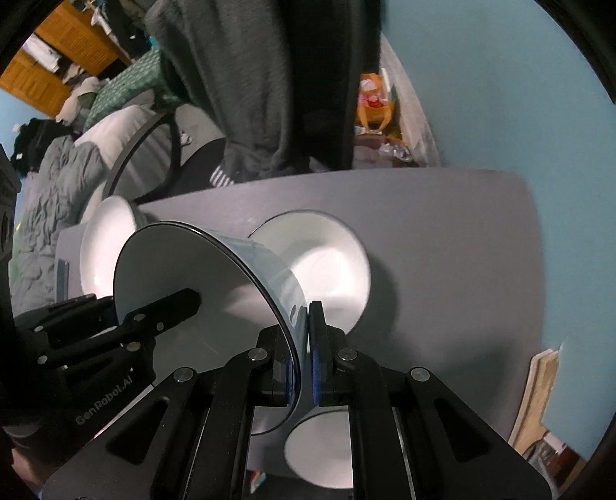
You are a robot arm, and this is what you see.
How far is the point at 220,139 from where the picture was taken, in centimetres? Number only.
54

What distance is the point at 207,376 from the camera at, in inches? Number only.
3

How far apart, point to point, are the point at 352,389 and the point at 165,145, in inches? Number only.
53

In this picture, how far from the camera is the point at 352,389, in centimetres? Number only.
7

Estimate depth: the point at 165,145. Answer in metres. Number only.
1.03

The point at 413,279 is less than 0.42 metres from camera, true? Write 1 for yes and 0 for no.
1

